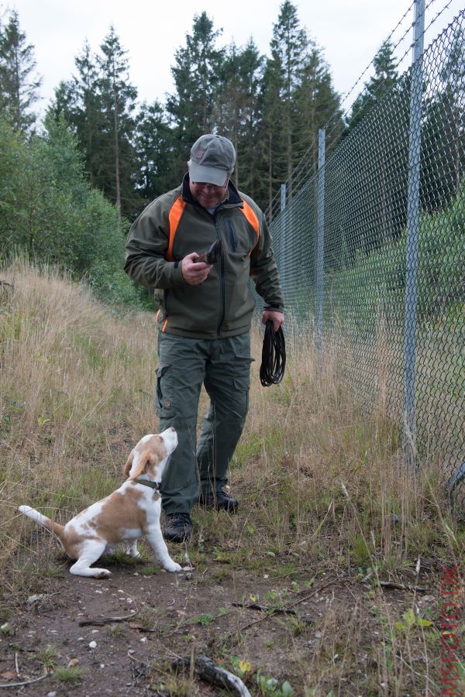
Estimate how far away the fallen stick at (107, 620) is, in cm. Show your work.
Edge pixels: (78, 624), (134, 617)
Real size ≈ 24.7 cm
Size in the image = √((134 − 78)² + (624 − 617)²) = 56 px
Focal length ≈ 610 px
Depth = focal length × real size ÷ size in the image = 610 × 24.7 ÷ 56 = 269.1 cm
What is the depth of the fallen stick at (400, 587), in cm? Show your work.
Edge pixels: (379, 584), (426, 589)
Real size ≈ 23.2 cm
Size in the image = √((426 − 379)² + (589 − 584)²) = 47 px
Depth = focal length × real size ÷ size in the image = 610 × 23.2 ÷ 47 = 301.1 cm
